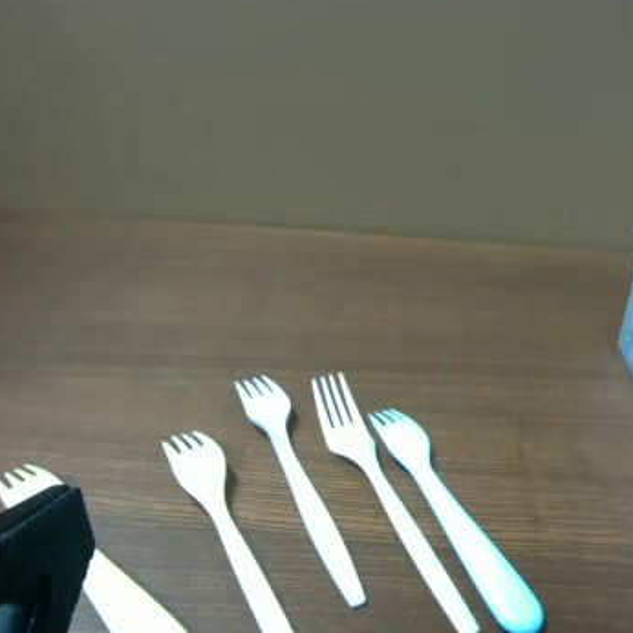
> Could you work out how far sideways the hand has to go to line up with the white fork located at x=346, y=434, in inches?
0.6 to the left
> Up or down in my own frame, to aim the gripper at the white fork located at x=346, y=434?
down
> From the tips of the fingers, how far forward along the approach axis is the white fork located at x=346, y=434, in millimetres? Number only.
213
